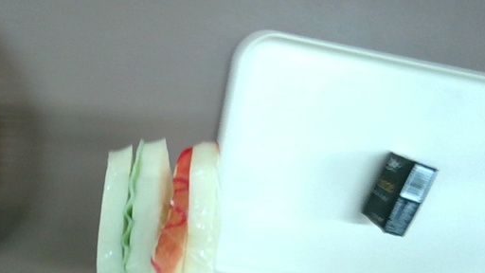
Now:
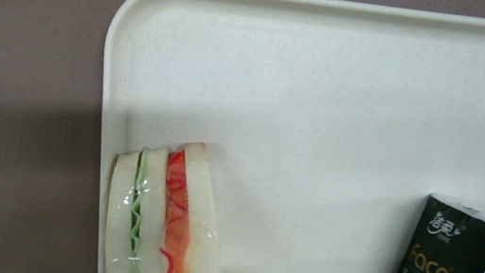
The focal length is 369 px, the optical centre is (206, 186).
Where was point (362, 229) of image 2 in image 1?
[353, 168]
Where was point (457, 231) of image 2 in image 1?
[399, 166]
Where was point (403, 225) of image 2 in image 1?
[375, 167]
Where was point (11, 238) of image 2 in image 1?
hidden
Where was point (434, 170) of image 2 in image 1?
[394, 138]
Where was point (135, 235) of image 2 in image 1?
moved
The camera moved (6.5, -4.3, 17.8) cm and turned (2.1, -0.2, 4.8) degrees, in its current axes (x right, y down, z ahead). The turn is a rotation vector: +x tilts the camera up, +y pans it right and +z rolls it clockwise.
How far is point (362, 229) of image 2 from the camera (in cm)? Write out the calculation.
Same point in image 1: (353, 168)
Lens distortion: small
Corrected for the turn = (353, 168) rotated by (-2.1, 0.2, -4.8) degrees = (353, 169)
Parallax in y = 169 − 229 = -60 px
Pixels from centre = 169 − 186 = -17 px
Depth = (focal length × move down − pixels from centre × move ahead) / parallax = (369 × (-4.3) − (-17) × 17.8) / (-60) = (-1586.7 − (-302.6)) / (-60) = -1284.1 / (-60) = 21.4 cm
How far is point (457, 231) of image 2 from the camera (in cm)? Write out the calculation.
Same point in image 1: (399, 166)
Lens distortion: small
Corrected for the turn = (399, 166) rotated by (-2.1, 0.2, -4.8) degrees = (398, 163)
Parallax in y = 163 − 231 = -68 px
Pixels from centre = 163 − 186 = -23 px
Depth = (focal length × move down − pixels from centre × move ahead) / parallax = (369 × (-4.3) − (-23) × 17.8) / (-68) = (-1586.7 − (-409.4)) / (-68) = -1177.3 / (-68) = 17.3 cm
